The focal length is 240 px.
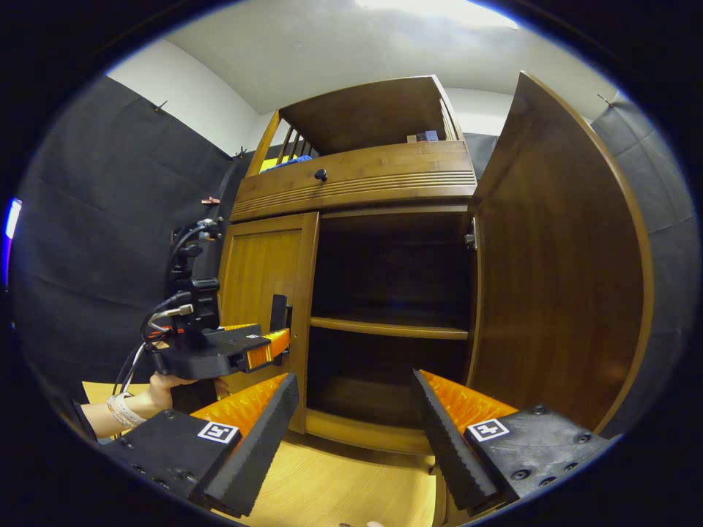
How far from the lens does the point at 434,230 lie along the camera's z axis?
1.586ft

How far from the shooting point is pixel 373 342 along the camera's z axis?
27.11 inches

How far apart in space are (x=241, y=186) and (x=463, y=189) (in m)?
0.539

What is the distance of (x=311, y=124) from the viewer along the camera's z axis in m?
0.770

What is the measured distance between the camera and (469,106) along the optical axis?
118.0 centimetres

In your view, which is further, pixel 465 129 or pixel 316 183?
pixel 465 129

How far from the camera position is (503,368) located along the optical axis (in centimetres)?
16.2

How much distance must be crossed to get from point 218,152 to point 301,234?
1.214 meters

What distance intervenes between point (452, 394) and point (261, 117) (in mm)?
2715

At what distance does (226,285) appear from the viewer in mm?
491

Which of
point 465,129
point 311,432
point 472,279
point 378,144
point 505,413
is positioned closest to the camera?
point 505,413

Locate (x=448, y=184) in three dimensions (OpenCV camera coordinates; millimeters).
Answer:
(158, -147, 342)

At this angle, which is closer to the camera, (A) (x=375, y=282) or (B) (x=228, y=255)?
(B) (x=228, y=255)

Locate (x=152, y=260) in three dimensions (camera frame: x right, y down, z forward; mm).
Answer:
(-885, -24, 767)

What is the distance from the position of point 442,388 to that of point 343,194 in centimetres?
38.7

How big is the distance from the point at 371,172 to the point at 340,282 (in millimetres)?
444

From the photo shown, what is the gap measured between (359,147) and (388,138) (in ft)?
0.463

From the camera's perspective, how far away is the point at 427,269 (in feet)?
2.203

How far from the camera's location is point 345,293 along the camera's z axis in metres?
0.741

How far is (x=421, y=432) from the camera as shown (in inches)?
13.96

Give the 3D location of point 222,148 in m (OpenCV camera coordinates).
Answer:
(-1.060, -1.089, 1.508)

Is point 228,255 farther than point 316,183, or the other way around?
point 228,255

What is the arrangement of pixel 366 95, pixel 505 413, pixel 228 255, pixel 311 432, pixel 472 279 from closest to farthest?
pixel 505 413 → pixel 472 279 → pixel 311 432 → pixel 228 255 → pixel 366 95
